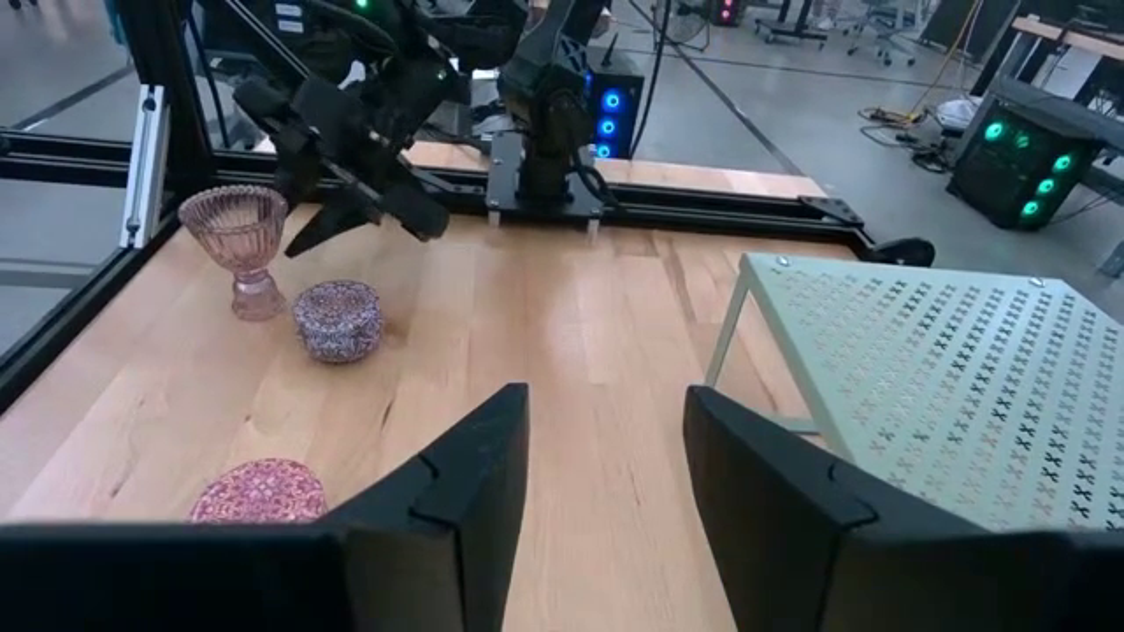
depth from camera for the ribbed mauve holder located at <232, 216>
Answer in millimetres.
416 mm
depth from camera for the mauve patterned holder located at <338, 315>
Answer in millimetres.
406 mm
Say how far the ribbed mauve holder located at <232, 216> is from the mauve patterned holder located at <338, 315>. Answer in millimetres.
110 mm
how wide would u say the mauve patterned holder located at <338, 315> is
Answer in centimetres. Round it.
6 cm
